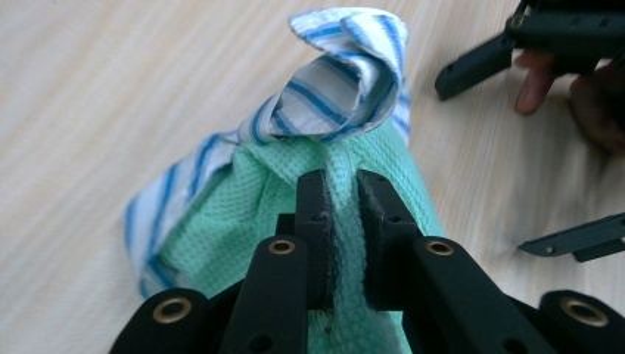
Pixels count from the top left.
The striped cloth @ 347,81 is how far from the camera?
(A) 4.8 cm
(B) 10.0 cm
(C) 2.3 cm
Answer: (B)
From where this photo was taken, how far away is the point at 187,83?
(A) 9.0 cm
(B) 54.6 cm
(C) 16.5 cm
(D) 30.0 cm
Answer: (C)
Give the 3D distance separating the striped cloth @ 347,81 and the point at 599,118.
(A) 4.2 cm
(B) 8.7 cm
(C) 17.9 cm
Answer: (C)
depth from camera for the point at 599,118
(A) 18.6 cm
(B) 5.0 cm
(C) 9.6 cm
(D) 2.6 cm
Answer: (A)
depth from camera for the point at 210,250
(A) 24.0 cm
(B) 11.3 cm
(C) 16.5 cm
Answer: (B)
Nearer to camera: the point at 622,157, or the point at 115,214?
(A) the point at 622,157
(B) the point at 115,214
Answer: (B)
depth from camera for the point at 220,148
(A) 20.2 cm
(B) 13.3 cm
Answer: (B)
How far off is the point at 220,148 from the point at 210,250?
(A) 2.4 cm
(B) 4.3 cm
Answer: (B)
